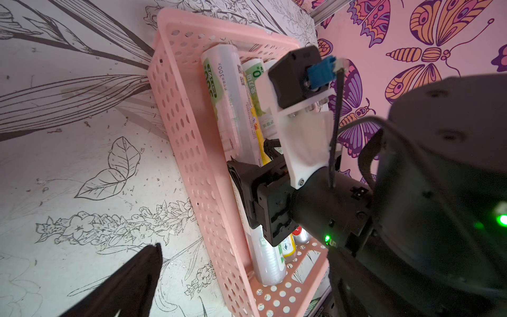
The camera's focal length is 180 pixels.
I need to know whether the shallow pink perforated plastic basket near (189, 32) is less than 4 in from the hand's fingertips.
No
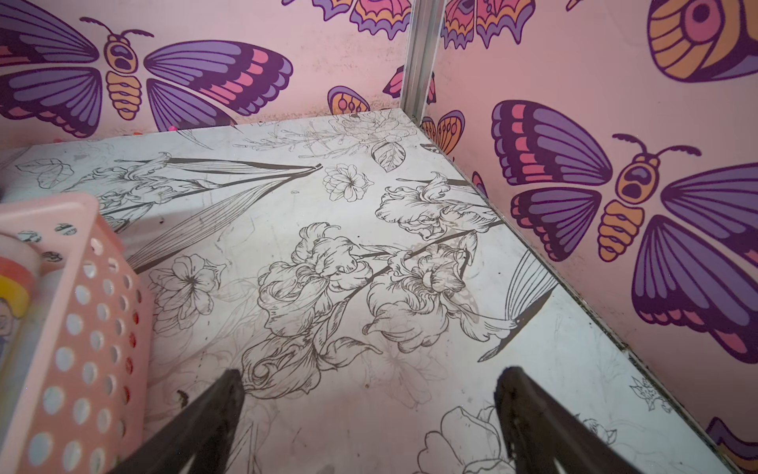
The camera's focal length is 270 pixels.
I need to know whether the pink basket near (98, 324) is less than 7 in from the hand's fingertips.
Yes
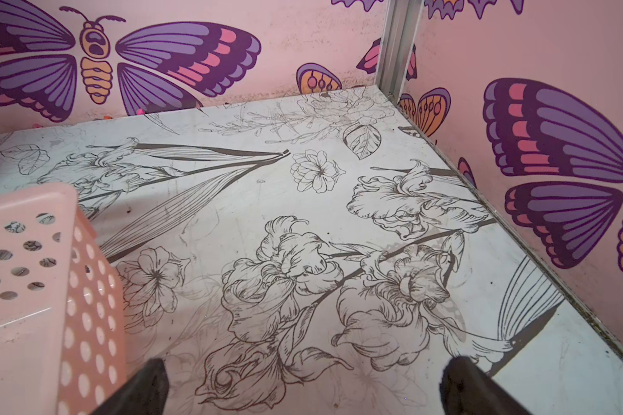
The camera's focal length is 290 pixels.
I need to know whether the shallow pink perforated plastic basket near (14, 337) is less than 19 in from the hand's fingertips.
Yes
